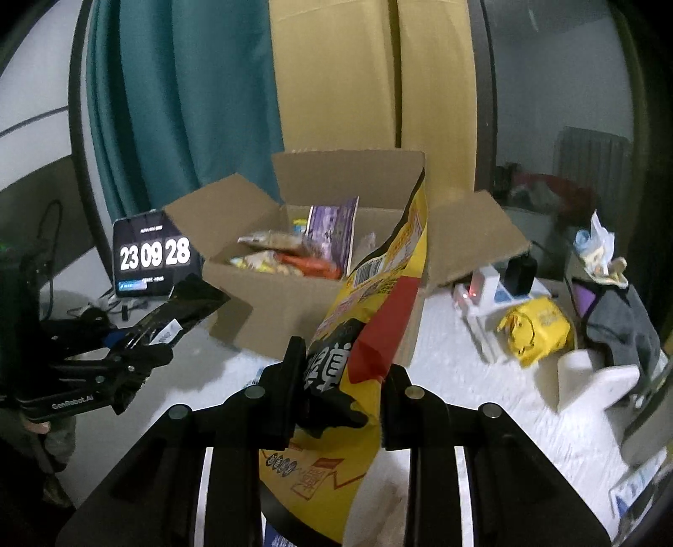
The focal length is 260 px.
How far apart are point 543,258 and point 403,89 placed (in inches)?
22.52

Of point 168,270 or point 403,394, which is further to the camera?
point 168,270

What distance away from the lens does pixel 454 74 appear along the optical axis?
0.246m

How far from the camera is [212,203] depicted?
38.0 cm

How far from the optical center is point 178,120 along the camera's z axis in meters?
0.383

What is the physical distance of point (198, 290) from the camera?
0.204m

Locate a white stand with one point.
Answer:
(597, 379)

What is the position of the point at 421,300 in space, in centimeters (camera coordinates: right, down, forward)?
(8.5, 2.5, 23.8)

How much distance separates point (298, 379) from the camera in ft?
0.290

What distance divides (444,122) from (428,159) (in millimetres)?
67

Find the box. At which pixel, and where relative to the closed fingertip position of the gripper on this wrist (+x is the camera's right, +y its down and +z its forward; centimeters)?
(295, 303), offset (-4.2, -0.6, 14.2)

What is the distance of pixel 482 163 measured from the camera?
0.360 m

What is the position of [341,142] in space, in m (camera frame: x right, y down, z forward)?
(0.013, -0.213, 0.381)

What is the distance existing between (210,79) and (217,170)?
18.3 centimetres

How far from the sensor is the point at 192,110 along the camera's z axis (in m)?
0.342

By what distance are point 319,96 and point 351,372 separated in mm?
405

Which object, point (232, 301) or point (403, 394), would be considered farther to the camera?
point (232, 301)

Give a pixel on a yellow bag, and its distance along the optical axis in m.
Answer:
(534,333), 0.238 m

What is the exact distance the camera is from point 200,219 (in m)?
0.346

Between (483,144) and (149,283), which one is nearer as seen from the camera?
(483,144)
